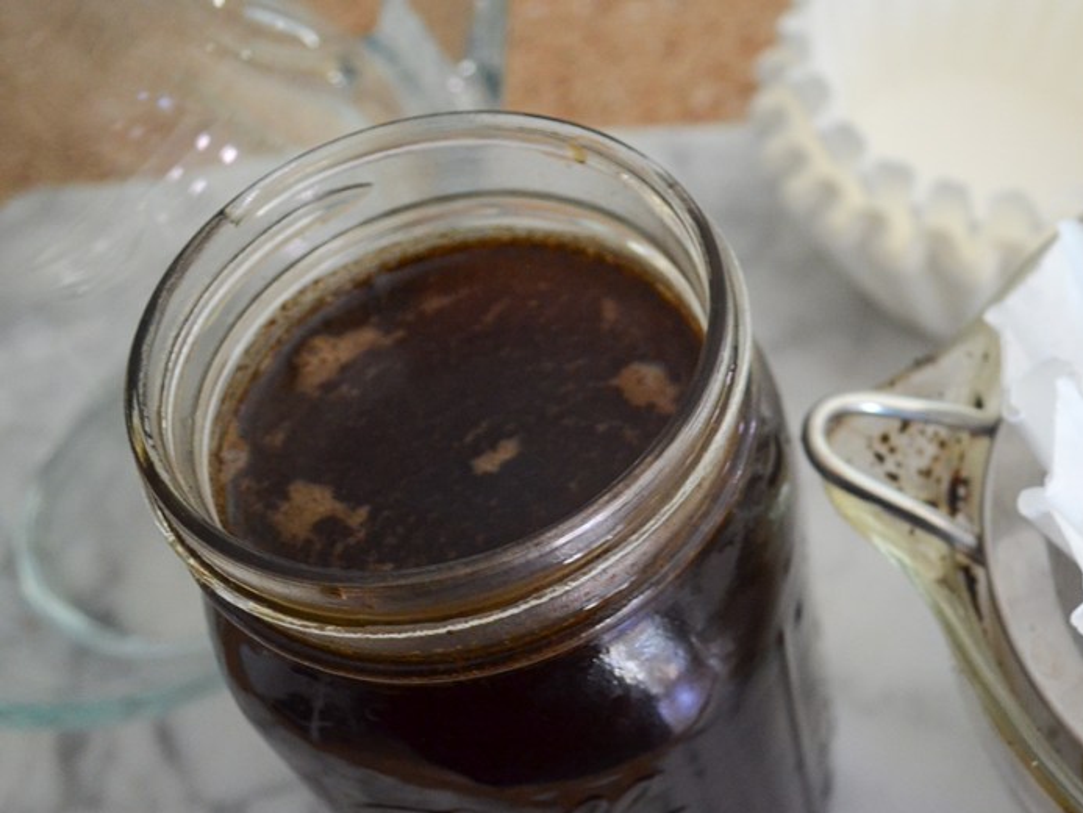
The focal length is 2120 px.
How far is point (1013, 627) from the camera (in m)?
0.32
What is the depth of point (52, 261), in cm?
43.5
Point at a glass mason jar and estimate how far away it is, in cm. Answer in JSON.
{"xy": [536, 644], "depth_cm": 28.3}
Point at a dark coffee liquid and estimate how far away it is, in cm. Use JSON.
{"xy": [589, 719], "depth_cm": 29.2}
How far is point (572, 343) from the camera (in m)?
0.31
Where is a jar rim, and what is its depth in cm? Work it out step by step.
Location: (475, 568)
Edges: (144, 472), (735, 266)
Size in pixels = √((735 - 144)² + (472 - 266)²) = 626 px
Real size ≈ 8.4 cm
Depth = focal length · real size / size in pixels = 2120 · 8.4 / 626 = 28.4 cm
